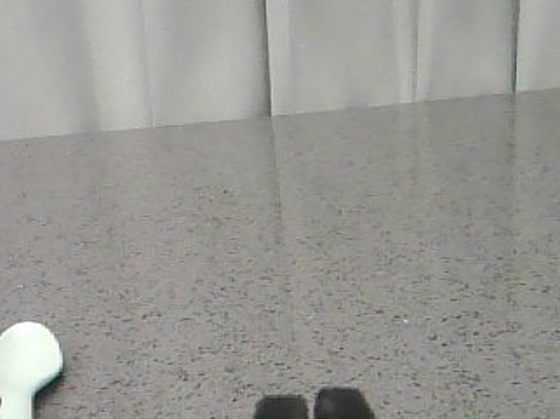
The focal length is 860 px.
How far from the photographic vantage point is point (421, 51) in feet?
2.545

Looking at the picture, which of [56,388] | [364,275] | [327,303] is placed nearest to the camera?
[56,388]

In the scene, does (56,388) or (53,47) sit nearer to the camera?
(56,388)

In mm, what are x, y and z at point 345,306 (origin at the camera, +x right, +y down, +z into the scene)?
(32, 48, 420)

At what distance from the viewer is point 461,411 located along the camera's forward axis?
33.0cm

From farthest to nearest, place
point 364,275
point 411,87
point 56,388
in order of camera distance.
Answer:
1. point 411,87
2. point 364,275
3. point 56,388

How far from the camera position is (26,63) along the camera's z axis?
74.4 centimetres

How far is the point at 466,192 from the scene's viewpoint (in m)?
0.558

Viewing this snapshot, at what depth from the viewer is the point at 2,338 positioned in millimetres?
389

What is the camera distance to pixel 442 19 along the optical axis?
0.767 m

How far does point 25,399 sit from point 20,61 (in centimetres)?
46.2

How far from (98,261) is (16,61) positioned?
313 millimetres

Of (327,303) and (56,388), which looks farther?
(327,303)

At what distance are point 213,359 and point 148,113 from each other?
42.7 cm

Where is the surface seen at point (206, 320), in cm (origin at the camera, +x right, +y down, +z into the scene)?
(-3.6, 5.4, 41.7)

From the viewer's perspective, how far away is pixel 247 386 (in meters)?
0.358

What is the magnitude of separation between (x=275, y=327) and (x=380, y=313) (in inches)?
1.97

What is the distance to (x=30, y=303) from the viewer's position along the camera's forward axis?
448mm

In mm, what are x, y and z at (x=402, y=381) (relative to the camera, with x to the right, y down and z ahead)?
(50, 71, 352)

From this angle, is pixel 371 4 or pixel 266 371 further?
pixel 371 4

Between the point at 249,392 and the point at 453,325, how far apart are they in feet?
0.334

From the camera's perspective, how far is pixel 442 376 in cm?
35.4

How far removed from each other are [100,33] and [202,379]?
46.2 cm
